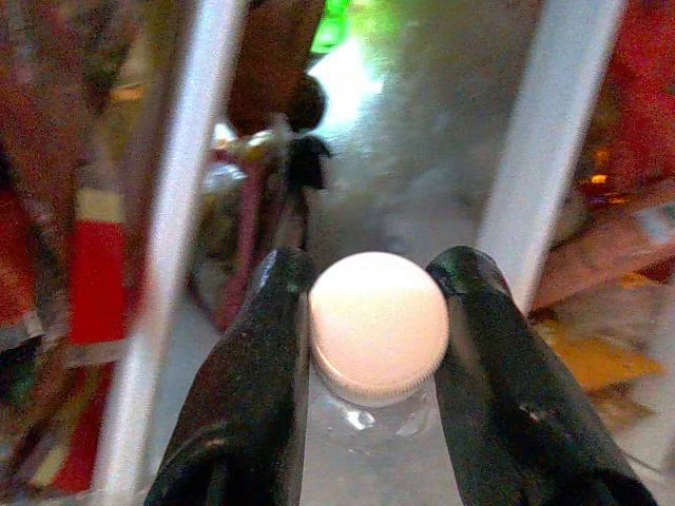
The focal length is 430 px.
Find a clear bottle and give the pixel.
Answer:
(369, 416)

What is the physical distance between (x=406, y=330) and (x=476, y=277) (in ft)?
0.058

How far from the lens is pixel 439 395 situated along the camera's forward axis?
8.7cm

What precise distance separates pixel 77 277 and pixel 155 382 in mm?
44

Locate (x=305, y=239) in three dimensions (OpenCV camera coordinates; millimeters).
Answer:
(-37, -11, 450)

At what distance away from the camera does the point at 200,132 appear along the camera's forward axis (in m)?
0.121

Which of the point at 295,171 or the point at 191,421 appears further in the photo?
the point at 295,171

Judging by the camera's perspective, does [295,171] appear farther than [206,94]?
Yes

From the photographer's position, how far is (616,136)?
31.4cm

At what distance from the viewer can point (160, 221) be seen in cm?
12.2

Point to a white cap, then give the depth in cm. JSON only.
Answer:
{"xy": [379, 326], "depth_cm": 7.8}

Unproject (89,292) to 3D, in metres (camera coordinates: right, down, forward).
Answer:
(-0.063, 0.011, 0.108)

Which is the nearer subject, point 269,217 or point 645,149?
point 645,149

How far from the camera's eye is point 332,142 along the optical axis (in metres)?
0.435

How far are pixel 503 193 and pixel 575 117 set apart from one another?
4.2cm

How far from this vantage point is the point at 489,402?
0.199 ft

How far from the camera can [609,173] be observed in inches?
12.99

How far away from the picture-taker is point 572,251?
0.333 metres

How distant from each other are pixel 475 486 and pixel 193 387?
0.046 meters
